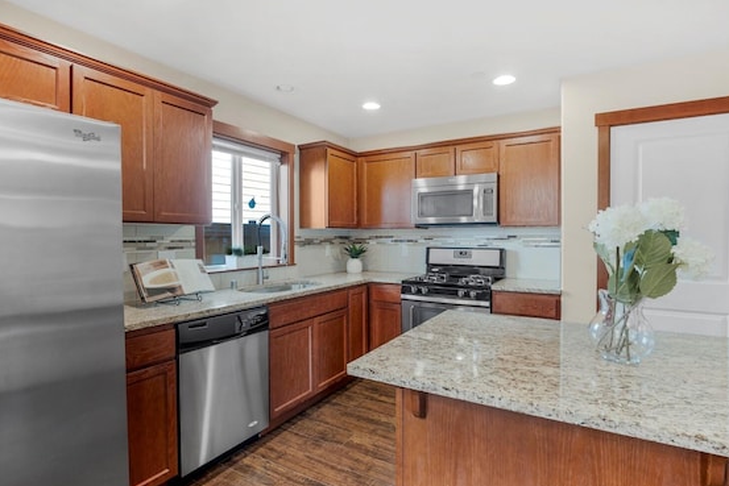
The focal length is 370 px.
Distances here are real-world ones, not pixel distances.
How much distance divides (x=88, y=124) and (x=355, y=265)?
287cm

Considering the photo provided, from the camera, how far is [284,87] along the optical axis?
280cm

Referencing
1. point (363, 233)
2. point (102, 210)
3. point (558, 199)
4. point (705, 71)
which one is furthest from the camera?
point (363, 233)

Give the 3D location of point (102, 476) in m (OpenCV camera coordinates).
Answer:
(-1.04, 0.93, 1.44)

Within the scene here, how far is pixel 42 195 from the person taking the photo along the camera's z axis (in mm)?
1275

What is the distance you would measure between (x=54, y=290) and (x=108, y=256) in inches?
8.2

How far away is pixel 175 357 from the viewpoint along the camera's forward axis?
6.04 ft

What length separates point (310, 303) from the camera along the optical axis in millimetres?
2753

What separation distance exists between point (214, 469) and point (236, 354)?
642 mm

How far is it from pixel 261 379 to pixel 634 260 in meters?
2.09

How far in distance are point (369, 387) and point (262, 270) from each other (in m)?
1.39

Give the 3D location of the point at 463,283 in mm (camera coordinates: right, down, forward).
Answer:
(838, 349, 3078)

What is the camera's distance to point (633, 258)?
1.02m

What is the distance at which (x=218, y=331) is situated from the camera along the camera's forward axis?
204 centimetres

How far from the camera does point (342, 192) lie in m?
3.75

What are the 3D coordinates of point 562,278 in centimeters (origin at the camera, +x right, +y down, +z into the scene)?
(145, 26, 267)

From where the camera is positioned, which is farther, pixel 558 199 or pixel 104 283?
pixel 558 199

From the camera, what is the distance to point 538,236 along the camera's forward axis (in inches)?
133

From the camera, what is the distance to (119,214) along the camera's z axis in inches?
58.6

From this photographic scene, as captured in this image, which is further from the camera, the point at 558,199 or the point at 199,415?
the point at 558,199

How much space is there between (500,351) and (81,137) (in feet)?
5.62

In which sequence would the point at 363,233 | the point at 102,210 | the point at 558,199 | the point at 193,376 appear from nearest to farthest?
the point at 102,210 < the point at 193,376 < the point at 558,199 < the point at 363,233

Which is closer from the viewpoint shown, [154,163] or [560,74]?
[154,163]
